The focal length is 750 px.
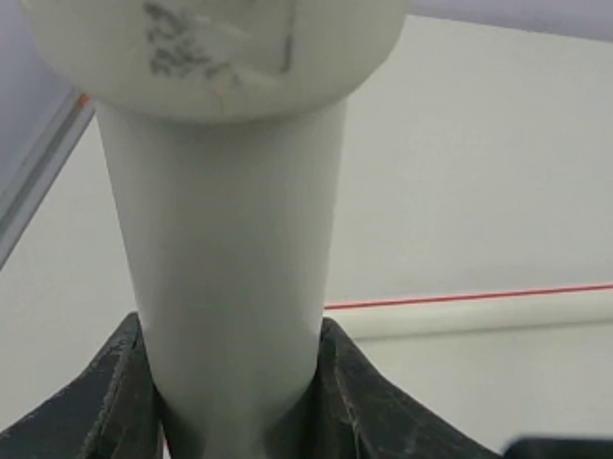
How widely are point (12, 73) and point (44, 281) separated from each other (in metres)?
0.186

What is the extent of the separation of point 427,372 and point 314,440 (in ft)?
1.067

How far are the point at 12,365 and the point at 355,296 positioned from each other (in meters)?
0.211

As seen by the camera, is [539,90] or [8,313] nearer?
[8,313]

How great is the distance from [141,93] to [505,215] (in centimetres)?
47.1

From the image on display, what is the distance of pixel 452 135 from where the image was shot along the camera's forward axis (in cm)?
56.3

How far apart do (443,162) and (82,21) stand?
1.631 ft

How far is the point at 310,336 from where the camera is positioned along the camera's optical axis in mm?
107

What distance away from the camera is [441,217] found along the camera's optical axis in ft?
1.673

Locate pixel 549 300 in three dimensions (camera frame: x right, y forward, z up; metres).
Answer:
(0.144, 0.453, -0.043)

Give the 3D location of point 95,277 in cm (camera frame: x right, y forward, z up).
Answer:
(-13.5, 46.9, -3.1)

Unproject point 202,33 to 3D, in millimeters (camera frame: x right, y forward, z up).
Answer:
(-9, 61, 16)

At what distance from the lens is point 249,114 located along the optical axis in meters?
0.067

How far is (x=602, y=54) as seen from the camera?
63.3 cm

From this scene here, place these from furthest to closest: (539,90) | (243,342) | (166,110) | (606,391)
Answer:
(539,90), (606,391), (243,342), (166,110)

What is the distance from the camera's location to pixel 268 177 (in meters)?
0.077

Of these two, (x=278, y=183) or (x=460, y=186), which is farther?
(x=460, y=186)

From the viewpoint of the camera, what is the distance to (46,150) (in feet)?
1.881

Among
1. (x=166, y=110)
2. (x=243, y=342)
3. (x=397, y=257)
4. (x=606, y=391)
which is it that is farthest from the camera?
(x=397, y=257)

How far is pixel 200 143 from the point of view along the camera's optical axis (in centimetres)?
7.1

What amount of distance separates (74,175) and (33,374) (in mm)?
162

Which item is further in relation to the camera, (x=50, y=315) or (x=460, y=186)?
(x=460, y=186)

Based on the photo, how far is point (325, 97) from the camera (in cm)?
6.9
